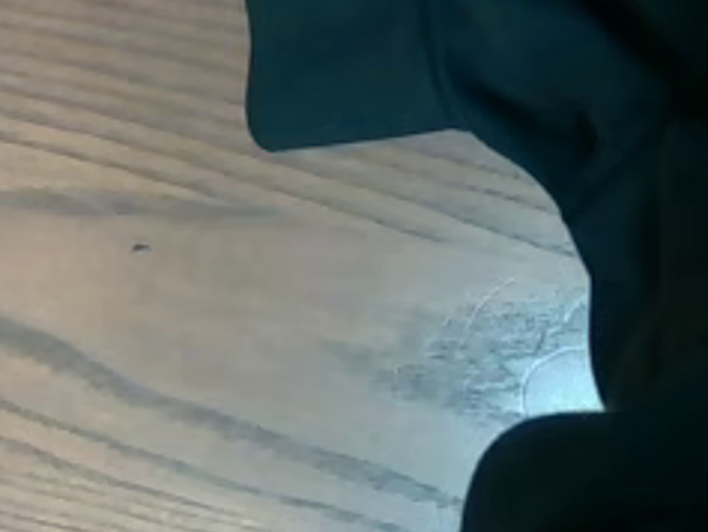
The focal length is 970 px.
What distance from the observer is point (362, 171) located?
0.278m

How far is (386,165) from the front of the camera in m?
0.275

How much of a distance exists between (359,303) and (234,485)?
0.074 metres

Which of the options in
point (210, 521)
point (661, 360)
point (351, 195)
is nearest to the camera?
point (661, 360)

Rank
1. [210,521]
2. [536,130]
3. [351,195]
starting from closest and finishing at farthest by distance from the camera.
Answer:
[536,130]
[351,195]
[210,521]

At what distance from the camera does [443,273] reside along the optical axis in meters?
0.273

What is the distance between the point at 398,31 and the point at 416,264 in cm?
6.3

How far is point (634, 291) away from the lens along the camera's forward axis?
235 mm

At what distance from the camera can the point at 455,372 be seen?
27.6cm

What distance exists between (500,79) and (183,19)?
9.7cm

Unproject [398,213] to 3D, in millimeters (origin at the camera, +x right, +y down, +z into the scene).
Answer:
(13, -14, 276)

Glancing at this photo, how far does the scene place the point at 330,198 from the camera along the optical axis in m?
0.283

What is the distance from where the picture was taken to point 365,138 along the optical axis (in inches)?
10.82

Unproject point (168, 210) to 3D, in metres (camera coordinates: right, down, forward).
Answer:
(-0.053, -0.016, 0.303)

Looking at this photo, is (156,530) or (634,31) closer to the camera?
(634,31)

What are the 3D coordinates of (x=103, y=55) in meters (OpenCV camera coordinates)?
(-0.071, -0.060, 0.303)

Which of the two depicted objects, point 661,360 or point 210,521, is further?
point 210,521

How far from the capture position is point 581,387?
26.3cm

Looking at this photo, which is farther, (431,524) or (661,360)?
(431,524)

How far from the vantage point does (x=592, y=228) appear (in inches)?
9.70

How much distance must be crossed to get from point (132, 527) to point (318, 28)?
0.170m

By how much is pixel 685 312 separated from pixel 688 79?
0.185 feet

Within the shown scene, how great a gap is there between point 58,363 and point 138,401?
0.030m
